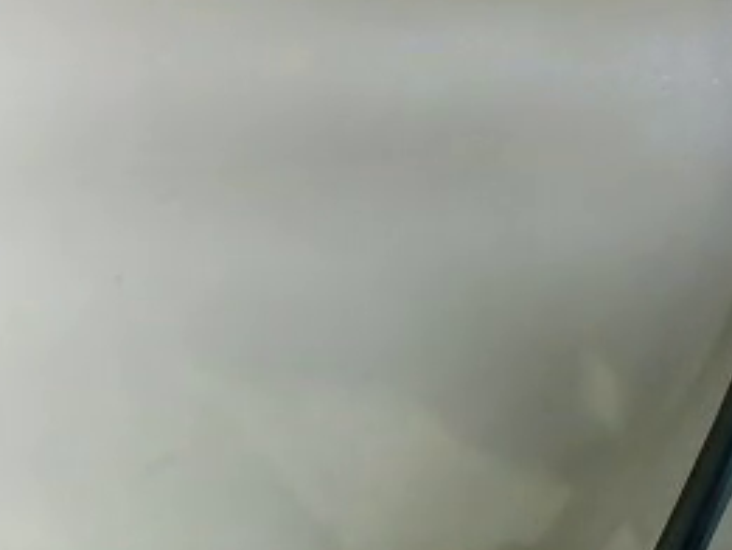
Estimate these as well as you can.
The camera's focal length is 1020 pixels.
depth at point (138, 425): 6.0 inches
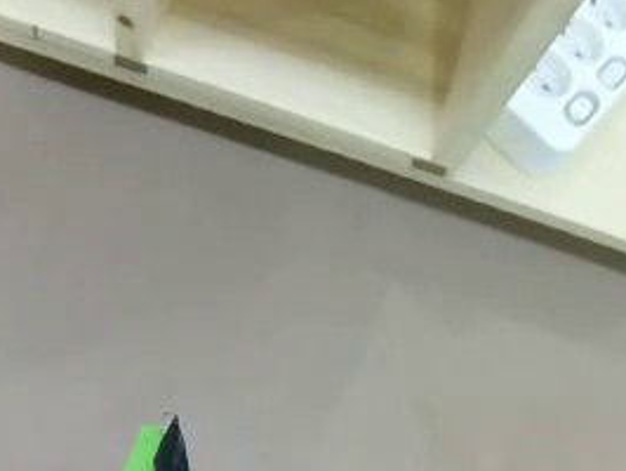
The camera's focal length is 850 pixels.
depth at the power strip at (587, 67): 20.6 inches
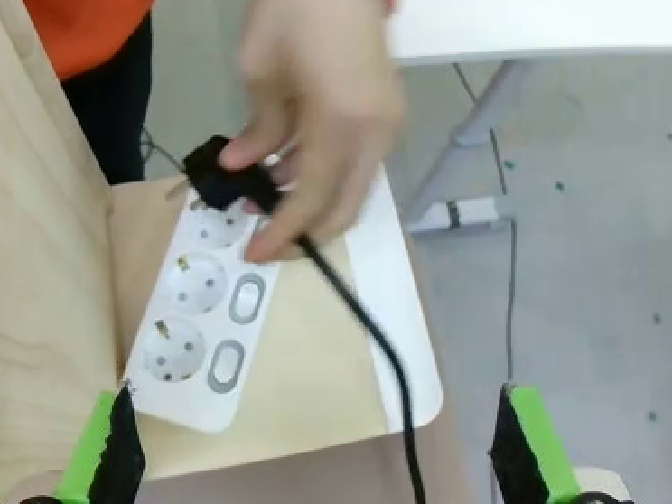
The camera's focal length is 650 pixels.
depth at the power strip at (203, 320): 14.9 inches
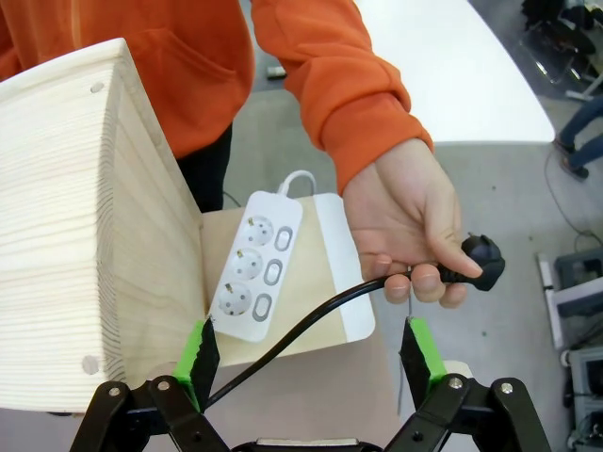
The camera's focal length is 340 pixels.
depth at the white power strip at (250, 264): 15.3 inches
